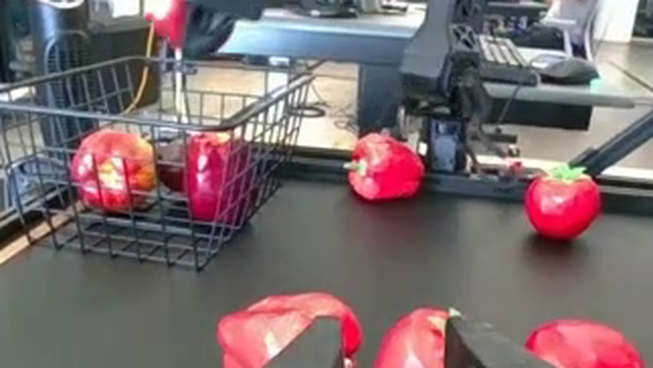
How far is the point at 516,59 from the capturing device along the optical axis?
112.7cm

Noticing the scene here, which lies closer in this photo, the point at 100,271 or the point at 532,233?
the point at 100,271

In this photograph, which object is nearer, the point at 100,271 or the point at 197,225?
the point at 100,271

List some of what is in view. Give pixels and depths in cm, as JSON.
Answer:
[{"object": "table", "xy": [352, 37], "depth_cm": 104.6}]

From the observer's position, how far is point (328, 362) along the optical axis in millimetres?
85

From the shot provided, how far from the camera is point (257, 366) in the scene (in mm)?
342

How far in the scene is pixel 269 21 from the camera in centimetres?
111.9

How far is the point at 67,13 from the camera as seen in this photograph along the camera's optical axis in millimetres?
1567

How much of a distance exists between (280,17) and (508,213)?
639mm

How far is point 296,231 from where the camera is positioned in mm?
616

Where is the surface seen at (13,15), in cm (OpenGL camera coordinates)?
(-205.4, 110.1, -439.1)

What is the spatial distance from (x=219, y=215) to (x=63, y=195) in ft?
0.525

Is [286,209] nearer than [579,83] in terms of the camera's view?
Yes

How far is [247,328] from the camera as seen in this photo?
0.352 m

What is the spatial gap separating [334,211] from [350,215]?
0.063ft

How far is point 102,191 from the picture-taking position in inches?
23.30

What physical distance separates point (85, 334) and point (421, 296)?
0.806 feet

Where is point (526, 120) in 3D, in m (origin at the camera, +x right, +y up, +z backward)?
(0.313, 0.098, -1.026)
